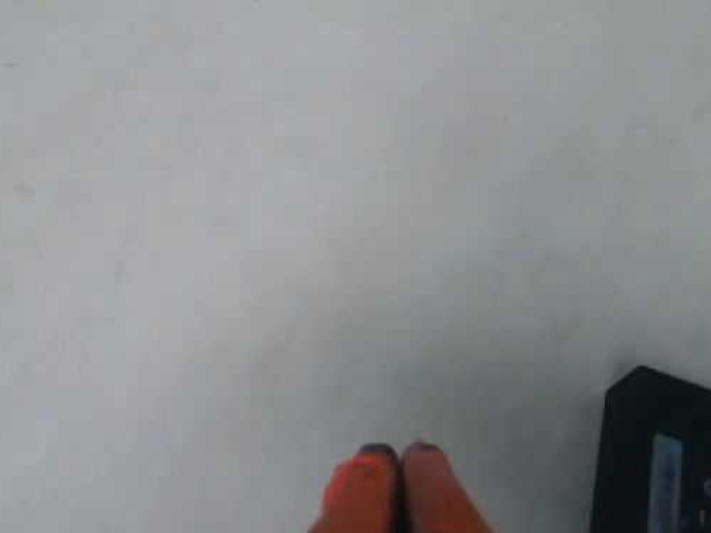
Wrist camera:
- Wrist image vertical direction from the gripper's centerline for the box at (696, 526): down
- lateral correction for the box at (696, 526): right
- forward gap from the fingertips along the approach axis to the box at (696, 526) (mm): 57
